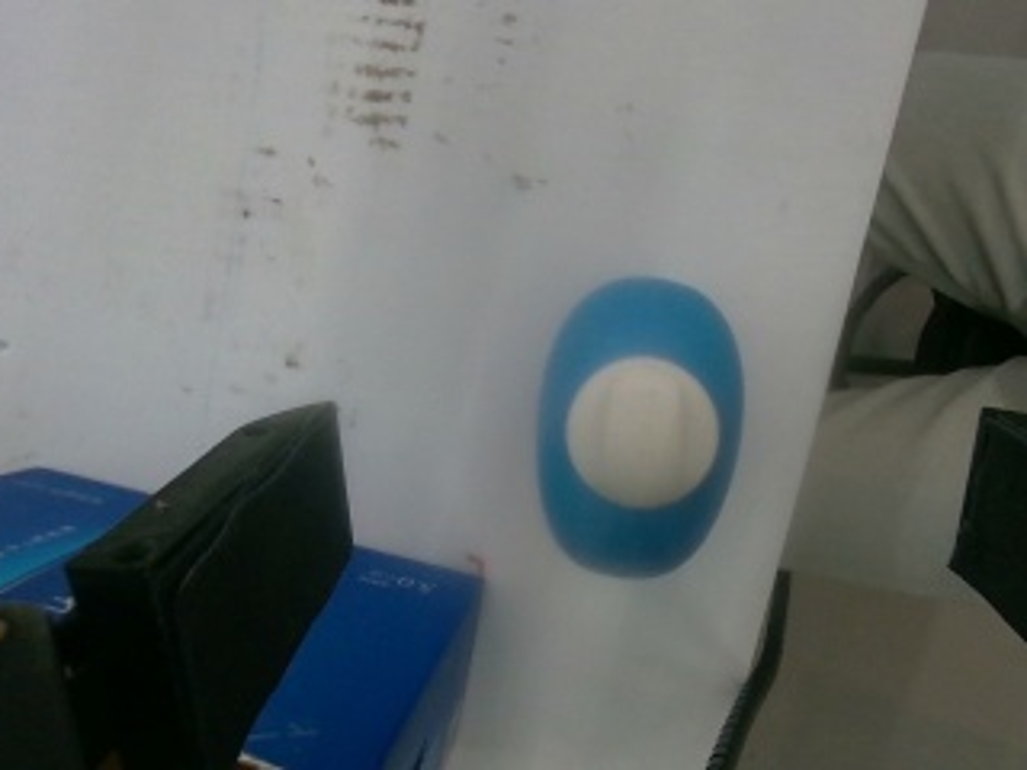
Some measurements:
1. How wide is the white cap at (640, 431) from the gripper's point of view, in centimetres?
Best guess: 3.3 cm.
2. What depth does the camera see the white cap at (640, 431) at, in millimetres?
The white cap at (640, 431) sits about 146 mm away.
